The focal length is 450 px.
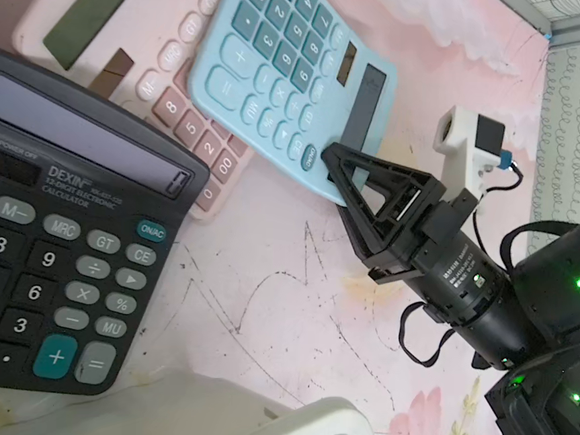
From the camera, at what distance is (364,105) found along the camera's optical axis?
0.371 m

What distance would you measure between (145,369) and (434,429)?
1.256ft

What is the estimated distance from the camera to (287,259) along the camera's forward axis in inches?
14.48

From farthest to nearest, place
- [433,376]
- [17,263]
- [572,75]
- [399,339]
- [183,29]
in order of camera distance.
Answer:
1. [572,75]
2. [433,376]
3. [399,339]
4. [183,29]
5. [17,263]

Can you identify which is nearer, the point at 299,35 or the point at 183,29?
the point at 183,29

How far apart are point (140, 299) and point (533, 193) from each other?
67.8 centimetres

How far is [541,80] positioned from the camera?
2.102 feet

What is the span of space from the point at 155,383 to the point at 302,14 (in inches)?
9.89

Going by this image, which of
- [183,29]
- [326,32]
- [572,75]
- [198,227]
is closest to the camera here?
[183,29]

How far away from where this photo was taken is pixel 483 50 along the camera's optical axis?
1.757 ft

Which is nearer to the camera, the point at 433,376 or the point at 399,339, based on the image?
the point at 399,339

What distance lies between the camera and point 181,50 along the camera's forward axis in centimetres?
27.8

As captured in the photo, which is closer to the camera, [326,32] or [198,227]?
[198,227]

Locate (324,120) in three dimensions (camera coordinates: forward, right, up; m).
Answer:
(0.345, 0.027, 0.068)

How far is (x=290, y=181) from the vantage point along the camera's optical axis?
36.5 centimetres

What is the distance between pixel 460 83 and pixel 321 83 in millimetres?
249

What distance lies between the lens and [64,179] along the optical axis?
0.788 feet

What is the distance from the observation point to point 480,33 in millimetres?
530

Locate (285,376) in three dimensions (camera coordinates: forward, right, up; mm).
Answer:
(373, -2, -125)

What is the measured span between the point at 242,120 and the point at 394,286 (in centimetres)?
24.8

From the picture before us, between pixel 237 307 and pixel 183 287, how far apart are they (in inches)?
1.84

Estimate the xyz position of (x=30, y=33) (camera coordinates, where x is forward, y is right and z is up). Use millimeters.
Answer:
(214, -112, 74)

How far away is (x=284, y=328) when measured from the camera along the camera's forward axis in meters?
0.369
